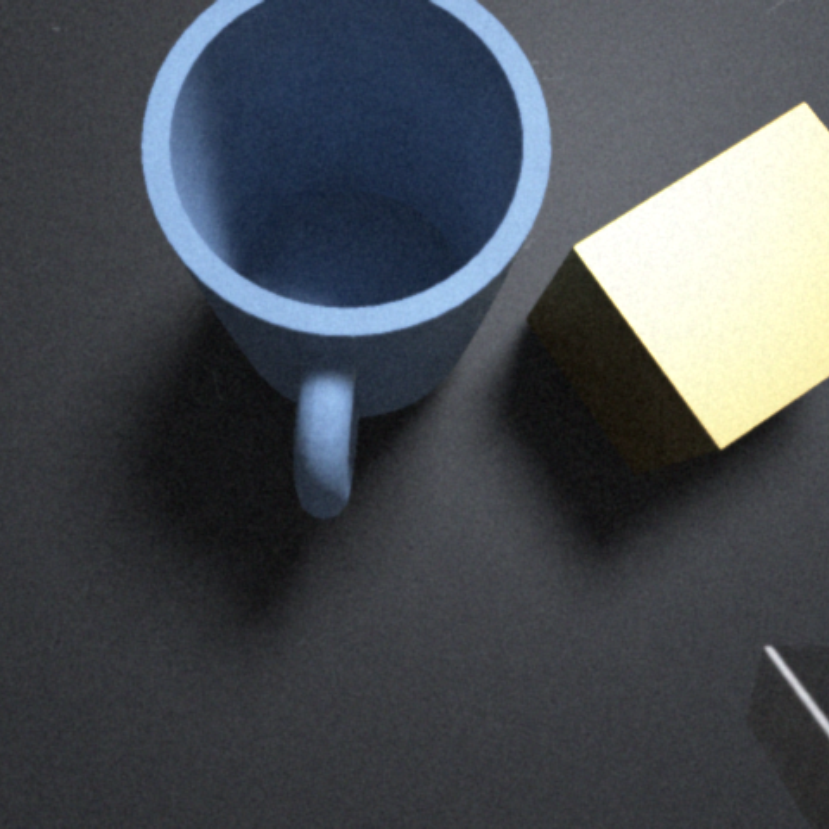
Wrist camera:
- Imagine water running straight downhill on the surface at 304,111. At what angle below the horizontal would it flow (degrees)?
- 89 degrees
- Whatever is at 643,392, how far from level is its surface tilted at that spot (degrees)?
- 90 degrees
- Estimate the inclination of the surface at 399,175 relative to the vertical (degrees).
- 2 degrees
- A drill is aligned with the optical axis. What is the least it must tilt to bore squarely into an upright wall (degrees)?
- 79 degrees
